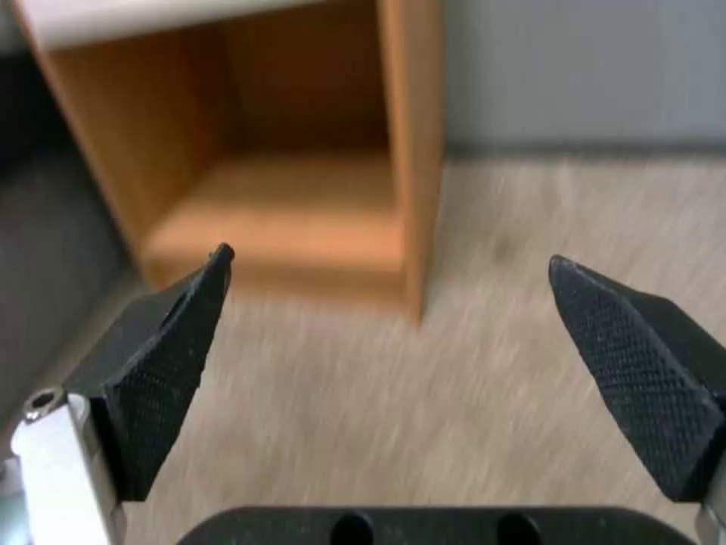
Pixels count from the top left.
Of the pair the spot at pixel (311, 423) and the spot at pixel (649, 94), the one farther out is the spot at pixel (649, 94).
The spot at pixel (194, 237) appears at a camera distance of 458 mm.
As the crow flies, the spot at pixel (513, 353) to the spot at pixel (649, 94) is 357 mm.
The z-distance from the camera to the spot at pixel (565, 96) is 510 mm.
